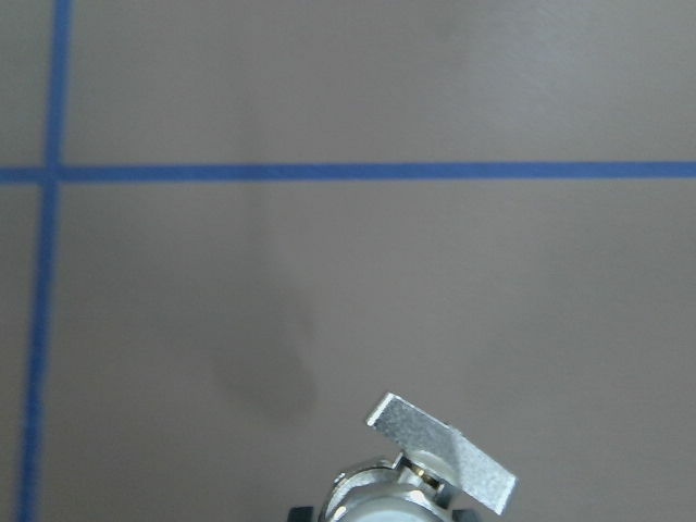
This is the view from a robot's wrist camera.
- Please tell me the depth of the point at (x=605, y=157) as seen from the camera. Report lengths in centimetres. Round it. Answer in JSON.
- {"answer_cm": 30}
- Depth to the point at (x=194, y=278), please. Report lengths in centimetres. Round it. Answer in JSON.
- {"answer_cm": 28}
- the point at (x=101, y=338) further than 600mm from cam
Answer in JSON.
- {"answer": false}
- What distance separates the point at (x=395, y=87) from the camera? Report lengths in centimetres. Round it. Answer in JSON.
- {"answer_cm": 30}
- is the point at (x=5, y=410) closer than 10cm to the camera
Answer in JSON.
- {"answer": false}
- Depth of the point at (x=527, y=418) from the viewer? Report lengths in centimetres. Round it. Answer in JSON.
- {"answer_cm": 28}
